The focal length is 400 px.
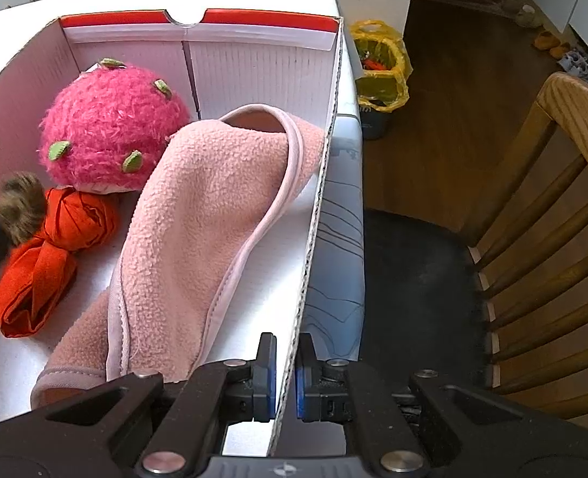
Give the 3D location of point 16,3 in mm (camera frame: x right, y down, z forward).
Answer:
(-745, -658, 730)

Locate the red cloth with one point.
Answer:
[44,259]

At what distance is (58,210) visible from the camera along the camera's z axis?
0.647ft

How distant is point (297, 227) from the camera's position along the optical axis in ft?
0.801

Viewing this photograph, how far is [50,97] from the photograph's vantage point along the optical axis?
0.770 ft

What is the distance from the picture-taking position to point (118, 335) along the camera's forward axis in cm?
15.1

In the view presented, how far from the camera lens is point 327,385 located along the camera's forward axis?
0.094m

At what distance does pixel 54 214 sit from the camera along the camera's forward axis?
196 mm

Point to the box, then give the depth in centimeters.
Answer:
[270, 273], 22.9 centimeters

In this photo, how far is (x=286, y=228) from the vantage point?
24.3 cm

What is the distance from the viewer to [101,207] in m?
0.214
